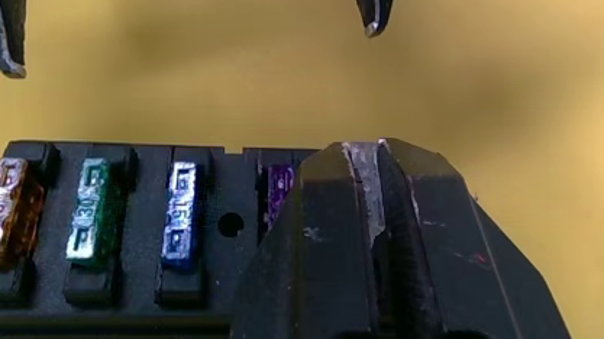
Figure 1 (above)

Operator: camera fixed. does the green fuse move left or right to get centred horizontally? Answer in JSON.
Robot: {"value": "right"}
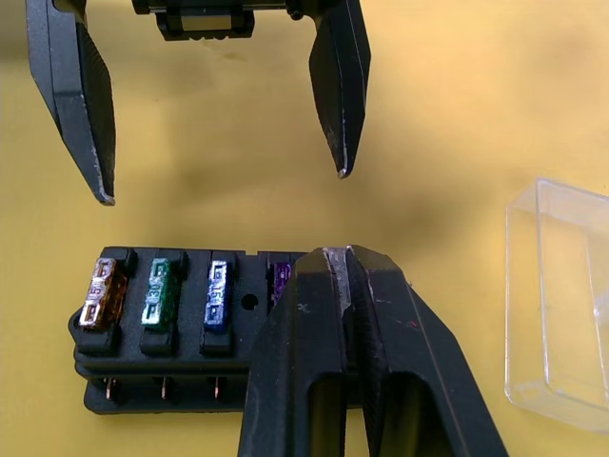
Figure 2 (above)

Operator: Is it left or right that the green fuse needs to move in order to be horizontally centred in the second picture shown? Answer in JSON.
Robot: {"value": "right"}
